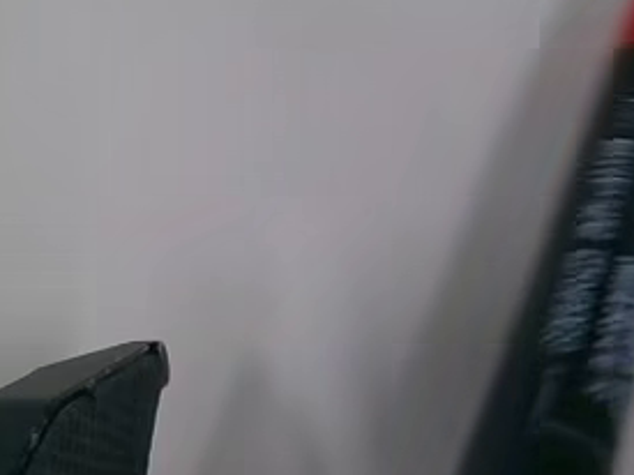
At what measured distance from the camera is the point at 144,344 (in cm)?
9.9

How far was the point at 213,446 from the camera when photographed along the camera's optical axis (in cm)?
12.9

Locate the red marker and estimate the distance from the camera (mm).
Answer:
(589,291), 131 mm

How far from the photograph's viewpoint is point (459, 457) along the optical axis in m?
0.13

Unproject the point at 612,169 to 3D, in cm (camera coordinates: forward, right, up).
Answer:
(14.7, 4.8, 1.1)

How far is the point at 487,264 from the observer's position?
15.1 centimetres

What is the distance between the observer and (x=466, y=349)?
142 mm

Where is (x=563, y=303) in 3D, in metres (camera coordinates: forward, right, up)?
(0.131, 0.036, -0.010)

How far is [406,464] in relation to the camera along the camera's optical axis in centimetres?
13.0

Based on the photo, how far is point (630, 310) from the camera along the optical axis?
130 millimetres

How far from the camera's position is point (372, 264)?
15.0 cm

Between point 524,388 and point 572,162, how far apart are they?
58 millimetres
